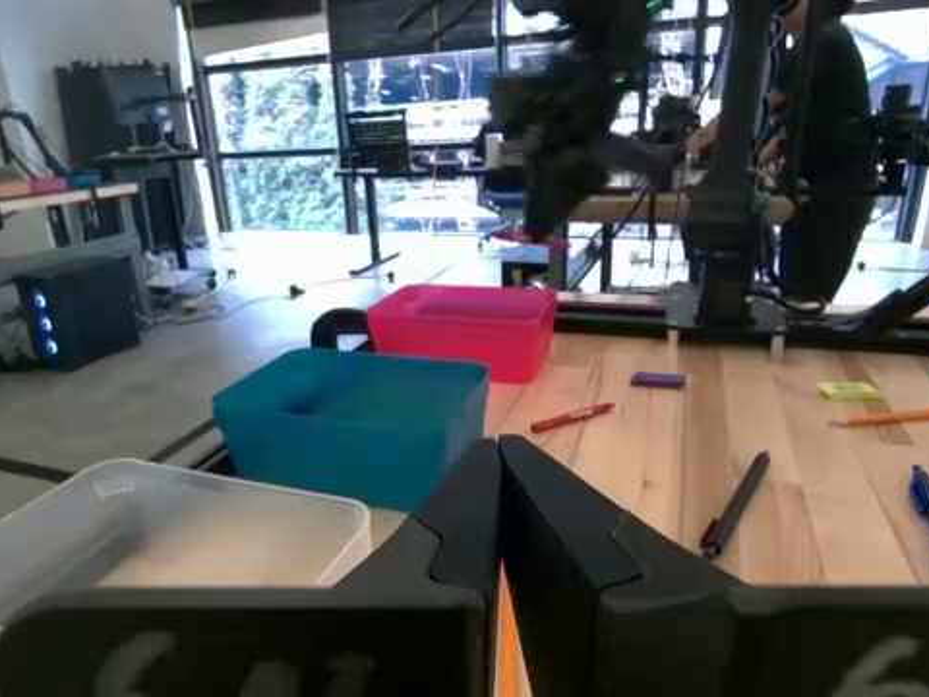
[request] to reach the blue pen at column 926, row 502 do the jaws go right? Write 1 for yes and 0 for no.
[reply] 1
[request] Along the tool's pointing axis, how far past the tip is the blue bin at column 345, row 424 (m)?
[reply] 0.273 meters more.
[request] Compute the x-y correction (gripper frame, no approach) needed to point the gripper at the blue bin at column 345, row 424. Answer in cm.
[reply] Move the gripper 7.0 centimeters to the left and 12.7 centimeters down.
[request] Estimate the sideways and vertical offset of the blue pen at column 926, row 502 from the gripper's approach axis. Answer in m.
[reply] Aligning the claw with the blue pen at column 926, row 502 in the gripper's frame takes 0.301 meters to the right and 0.167 meters down.
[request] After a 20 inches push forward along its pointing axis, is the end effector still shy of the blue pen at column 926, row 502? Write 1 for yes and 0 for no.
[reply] 0
